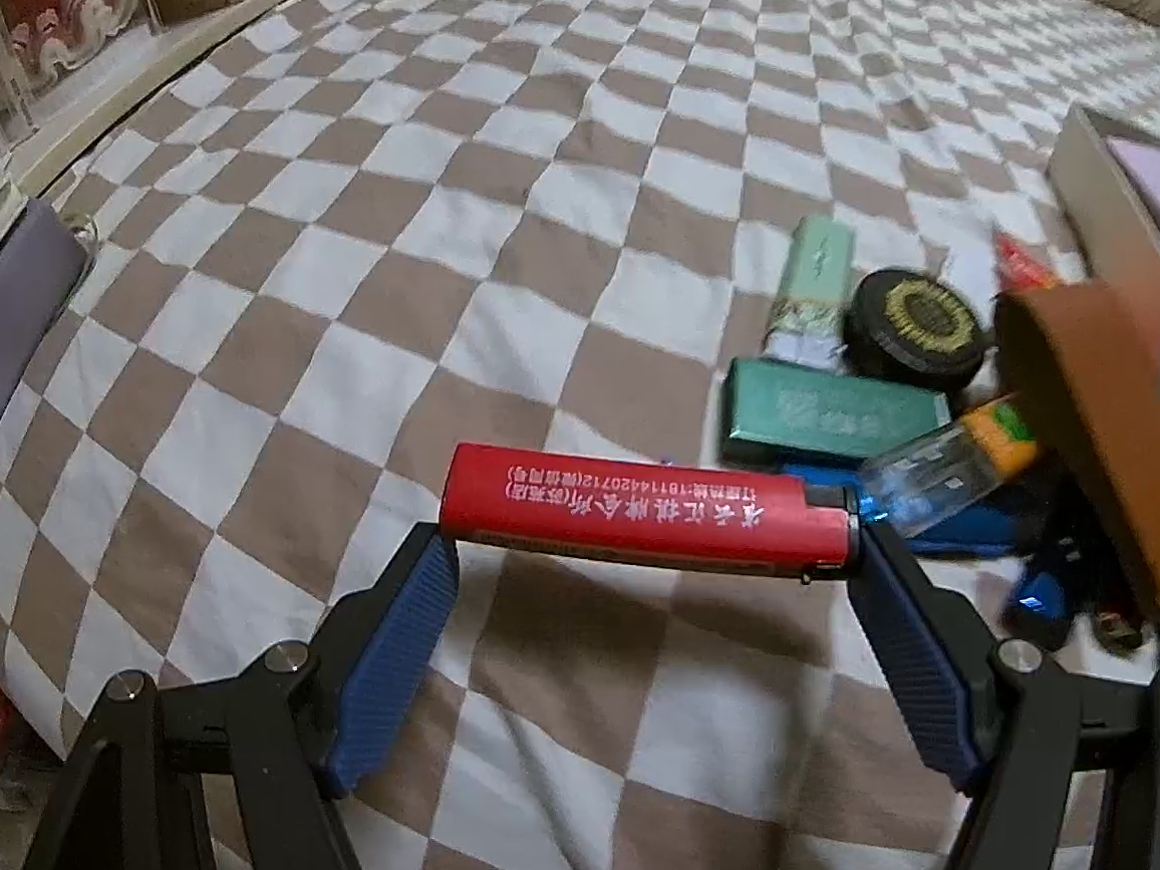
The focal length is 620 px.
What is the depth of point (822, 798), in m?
0.11
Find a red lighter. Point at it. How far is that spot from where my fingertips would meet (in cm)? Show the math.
Where the fingertips would meet: at (644, 531), depth ≈ 13.1 cm
Red lighter: at (733, 522), depth ≈ 10.4 cm
Forward = object depth - fingertip depth = 10.4 - 13.1 = -2.7 cm
Right of the fingertips ≈ 1.5 cm
Down from the fingertips ≈ -0.9 cm
Straight-line distance = √(forward² + right² + down²) = √((-2.7)² + 1.5² + (-0.9)²) = 3.2 cm
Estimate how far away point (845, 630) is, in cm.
13.0
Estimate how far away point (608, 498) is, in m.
0.10
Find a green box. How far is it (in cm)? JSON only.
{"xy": [783, 412], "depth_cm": 16.0}
